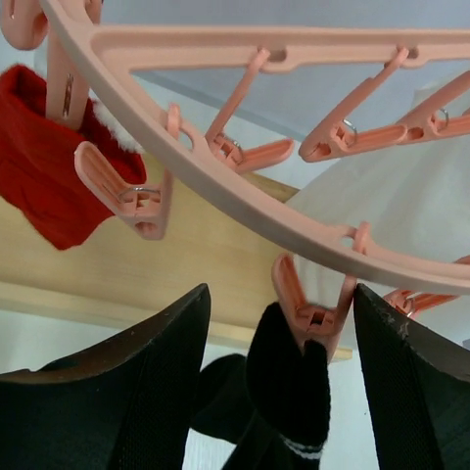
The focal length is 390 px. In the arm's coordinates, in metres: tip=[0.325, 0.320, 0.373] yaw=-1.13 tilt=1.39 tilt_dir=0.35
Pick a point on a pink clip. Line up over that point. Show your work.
Pink clip: pixel (309, 311)
Where the gripper would land: (280, 290)
Offset right in the image ≈ 0.018 m
Offset up in the image ≈ -0.003 m
Image right, in the arm's axes = (cos(yaw), sin(yaw)) = (cos(-1.13), sin(-1.13)) = (0.427, -0.904)
Image up, in the arm's axes = (-sin(yaw), cos(yaw)) = (0.904, 0.427)
Move = offset right × image right + offset up × image up = 0.018 × (0.427, -0.904) + (-0.003) × (0.904, 0.427) = (0.005, -0.018) m
New position = tip + move = (0.325, 0.320) + (0.005, -0.018) = (0.330, 0.302) m
Distance to move = √(0.005² + (-0.018)²) = 0.019 m
Already lined up (within 0.02 m)? 0.019 < 0.02, so yes
